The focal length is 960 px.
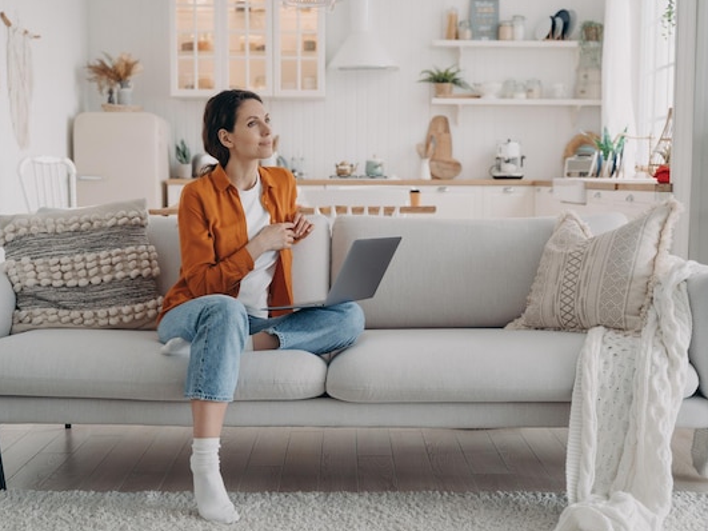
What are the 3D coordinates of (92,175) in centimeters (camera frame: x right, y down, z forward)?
(-178, -61, 656)

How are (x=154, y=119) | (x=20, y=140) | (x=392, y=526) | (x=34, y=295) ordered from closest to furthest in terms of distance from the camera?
1. (x=392, y=526)
2. (x=34, y=295)
3. (x=20, y=140)
4. (x=154, y=119)

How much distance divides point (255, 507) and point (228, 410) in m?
0.27

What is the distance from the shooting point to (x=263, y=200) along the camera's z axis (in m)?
2.92

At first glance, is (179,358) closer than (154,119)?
Yes

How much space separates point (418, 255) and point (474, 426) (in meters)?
0.77

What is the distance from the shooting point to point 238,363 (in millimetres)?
2465

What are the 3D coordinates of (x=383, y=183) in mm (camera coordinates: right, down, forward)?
(211, -590, 6906)

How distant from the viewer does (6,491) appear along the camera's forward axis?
8.74 feet

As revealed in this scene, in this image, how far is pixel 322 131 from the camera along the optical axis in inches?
294

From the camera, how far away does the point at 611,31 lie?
6813 millimetres

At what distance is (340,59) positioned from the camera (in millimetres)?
7142

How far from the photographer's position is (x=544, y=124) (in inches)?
293

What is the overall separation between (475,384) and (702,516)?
2.20 ft

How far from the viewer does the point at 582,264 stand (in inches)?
115

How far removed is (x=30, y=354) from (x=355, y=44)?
495 centimetres

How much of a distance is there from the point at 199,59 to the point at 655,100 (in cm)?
326

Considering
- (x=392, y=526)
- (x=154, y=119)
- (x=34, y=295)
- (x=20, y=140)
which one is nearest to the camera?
(x=392, y=526)

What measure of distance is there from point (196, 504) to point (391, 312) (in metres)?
0.95

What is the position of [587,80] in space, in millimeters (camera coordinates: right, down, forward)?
(1773, -1403, 7269)

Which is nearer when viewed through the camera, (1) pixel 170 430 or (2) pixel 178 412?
(2) pixel 178 412

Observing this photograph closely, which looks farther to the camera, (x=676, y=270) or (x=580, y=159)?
(x=580, y=159)

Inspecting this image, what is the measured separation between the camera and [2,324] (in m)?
2.94
